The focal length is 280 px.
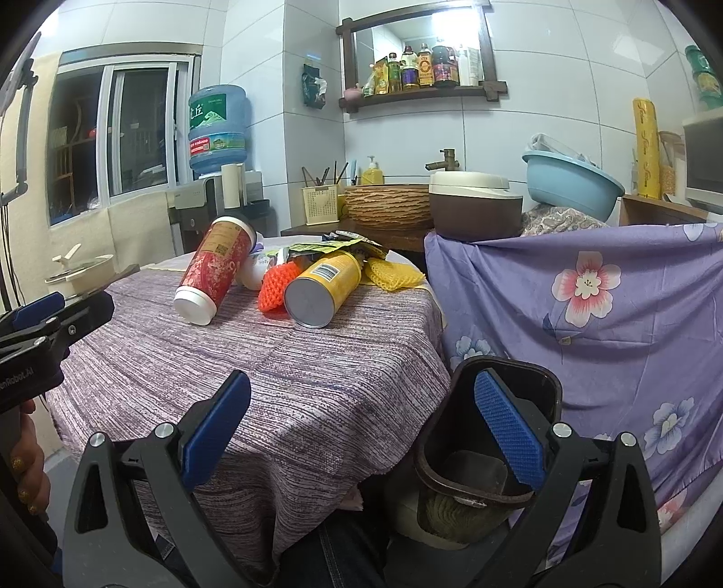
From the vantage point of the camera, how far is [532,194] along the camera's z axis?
697 millimetres

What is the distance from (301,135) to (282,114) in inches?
5.09

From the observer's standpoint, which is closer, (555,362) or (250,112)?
(555,362)

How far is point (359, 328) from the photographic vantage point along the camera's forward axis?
1.107 feet

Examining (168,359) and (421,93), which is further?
(421,93)

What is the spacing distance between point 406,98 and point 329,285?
3.553 feet

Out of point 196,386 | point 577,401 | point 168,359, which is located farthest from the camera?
point 577,401

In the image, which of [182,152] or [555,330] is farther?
[182,152]

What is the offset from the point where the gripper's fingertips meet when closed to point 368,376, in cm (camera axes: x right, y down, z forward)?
(0.5, 4.3, 12.7)

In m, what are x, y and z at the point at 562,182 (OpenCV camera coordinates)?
(0.533, -0.294, 0.555)

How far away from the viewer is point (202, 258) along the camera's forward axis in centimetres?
34.6

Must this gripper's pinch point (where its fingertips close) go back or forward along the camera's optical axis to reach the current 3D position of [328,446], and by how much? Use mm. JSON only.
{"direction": "forward", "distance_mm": 90}

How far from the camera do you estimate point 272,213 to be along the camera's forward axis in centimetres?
111.4

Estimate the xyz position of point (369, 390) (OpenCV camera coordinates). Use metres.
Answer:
(0.007, 0.090, 0.246)

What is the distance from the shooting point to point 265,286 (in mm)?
361

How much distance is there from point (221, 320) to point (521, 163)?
1.129 metres

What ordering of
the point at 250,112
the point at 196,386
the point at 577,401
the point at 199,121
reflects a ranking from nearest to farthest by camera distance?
the point at 196,386
the point at 577,401
the point at 199,121
the point at 250,112

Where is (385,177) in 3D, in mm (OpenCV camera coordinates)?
(109, -537, 1220)

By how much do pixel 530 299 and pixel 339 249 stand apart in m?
0.440

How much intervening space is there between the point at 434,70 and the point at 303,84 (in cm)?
54.1

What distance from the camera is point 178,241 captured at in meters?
1.086

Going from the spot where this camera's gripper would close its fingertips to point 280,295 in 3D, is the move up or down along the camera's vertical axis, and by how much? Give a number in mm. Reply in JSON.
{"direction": "up", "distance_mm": 33}

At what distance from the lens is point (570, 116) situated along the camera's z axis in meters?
0.688

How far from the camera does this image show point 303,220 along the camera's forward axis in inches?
44.42

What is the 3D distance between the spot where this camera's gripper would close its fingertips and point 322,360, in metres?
0.161

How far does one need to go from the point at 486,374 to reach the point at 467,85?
3.737 feet

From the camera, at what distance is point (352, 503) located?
0.297m
